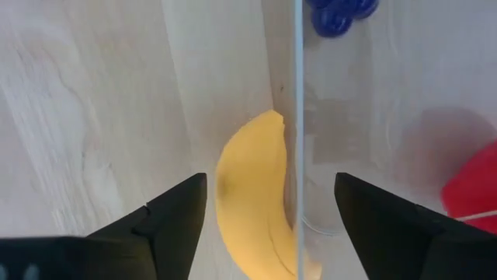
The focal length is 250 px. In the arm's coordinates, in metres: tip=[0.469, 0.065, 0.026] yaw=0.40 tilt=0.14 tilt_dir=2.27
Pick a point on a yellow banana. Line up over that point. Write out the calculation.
Yellow banana: pixel (259, 239)
Spot straight below the gripper: (273, 185)
Error right in the image ≈ -0.006 m
Error up in the image ≈ -0.027 m
Image right, in the arm's axes = (cos(yaw), sin(yaw)) = (cos(0.40), sin(0.40)) = (0.921, 0.389)
Image up, in the arm's axes = (-sin(yaw), cos(yaw)) = (-0.389, 0.921)
Move = error right × image right + error up × image up = -0.006 × (0.921, 0.389) + (-0.027) × (-0.389, 0.921) = (0.005, -0.027) m
New position = tip + move = (0.469, 0.065) + (0.005, -0.027) = (0.474, 0.038) m
Distance to move = √(0.005² + (-0.027)²) = 0.027 m
Lined up to begin with (within 0.02 m)? 0.027 ≥ 0.02, so no
